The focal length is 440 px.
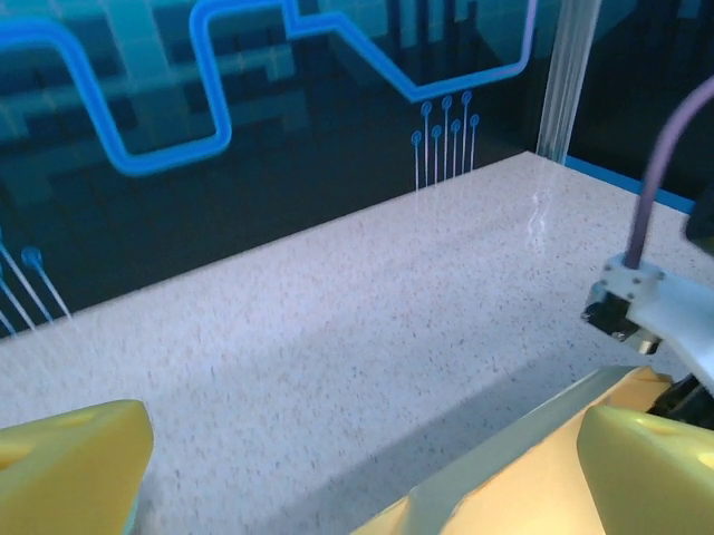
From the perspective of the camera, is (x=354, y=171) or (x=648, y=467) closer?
(x=648, y=467)

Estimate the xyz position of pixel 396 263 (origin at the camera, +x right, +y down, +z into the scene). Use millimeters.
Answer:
(49, -4, 538)

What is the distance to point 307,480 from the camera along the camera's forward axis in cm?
32.8

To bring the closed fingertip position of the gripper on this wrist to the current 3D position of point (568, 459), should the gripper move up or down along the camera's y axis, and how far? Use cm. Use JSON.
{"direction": "down", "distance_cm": 6.7}

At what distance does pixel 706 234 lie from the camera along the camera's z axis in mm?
149

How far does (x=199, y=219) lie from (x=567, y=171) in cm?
56.6

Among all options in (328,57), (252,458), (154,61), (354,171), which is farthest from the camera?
(354,171)

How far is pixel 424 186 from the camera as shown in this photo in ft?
2.26

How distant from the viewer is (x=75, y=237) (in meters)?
0.47

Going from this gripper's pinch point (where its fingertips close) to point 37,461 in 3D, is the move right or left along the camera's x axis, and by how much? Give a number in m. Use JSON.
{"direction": "left", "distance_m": 0.050}

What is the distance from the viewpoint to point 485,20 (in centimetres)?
59.6

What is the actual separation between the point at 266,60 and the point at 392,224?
0.858ft

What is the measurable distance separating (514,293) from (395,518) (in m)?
0.32

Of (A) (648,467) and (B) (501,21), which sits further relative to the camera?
(B) (501,21)

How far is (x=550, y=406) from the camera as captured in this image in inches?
9.25

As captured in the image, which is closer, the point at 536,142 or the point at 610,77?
the point at 610,77

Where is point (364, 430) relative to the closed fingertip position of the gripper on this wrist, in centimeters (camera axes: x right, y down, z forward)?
(0.5, 10.1, 26.5)

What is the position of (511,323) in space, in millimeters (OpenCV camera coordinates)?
(157, 58, 441)

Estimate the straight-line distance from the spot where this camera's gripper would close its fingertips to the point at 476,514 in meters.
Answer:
0.14

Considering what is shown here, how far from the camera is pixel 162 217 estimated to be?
508 mm

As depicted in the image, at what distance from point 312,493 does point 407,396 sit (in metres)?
0.11

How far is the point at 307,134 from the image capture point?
549 mm

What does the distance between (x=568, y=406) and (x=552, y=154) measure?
0.64m

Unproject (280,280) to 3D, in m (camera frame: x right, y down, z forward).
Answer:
(-0.093, 0.016, 0.530)

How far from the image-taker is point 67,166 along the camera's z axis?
17.14 inches

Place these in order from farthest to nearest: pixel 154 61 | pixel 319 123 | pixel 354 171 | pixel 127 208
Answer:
1. pixel 354 171
2. pixel 319 123
3. pixel 127 208
4. pixel 154 61

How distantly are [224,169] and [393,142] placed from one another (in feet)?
0.79
